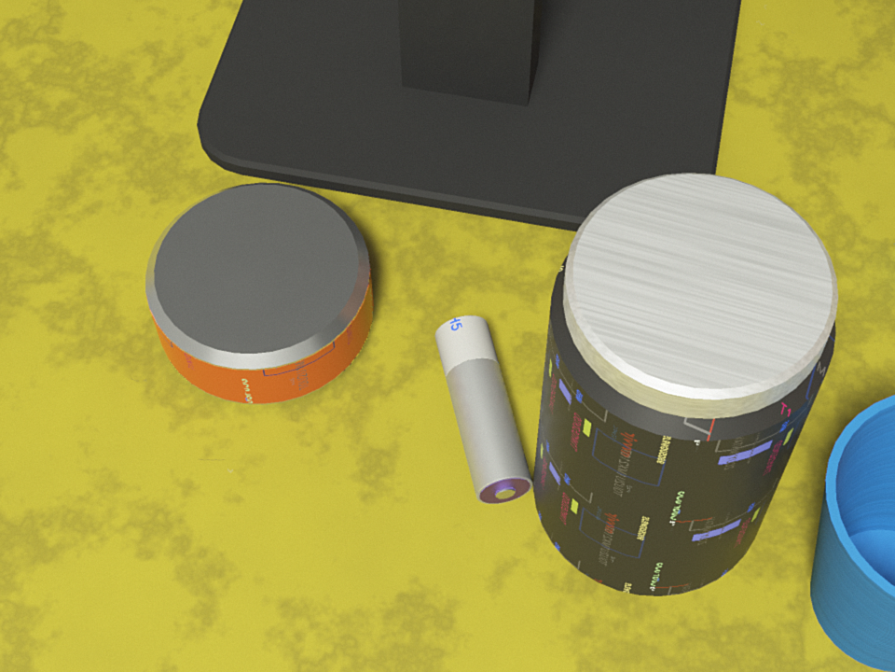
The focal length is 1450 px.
- Estimate depth: the spot at x=469, y=434. Use cm. Answer in a sentence.
- It's roughly 52.7 centimetres from the lens.
- Please tell me the depth of the spot at x=431, y=150 as seen from the camera. Use cm. Tell me briefly.
- Around 60.5 centimetres.
- From the viewpoint of this shot, is the spot at x=735, y=613 under 30 centimetres away? Reply YES or NO.
- NO
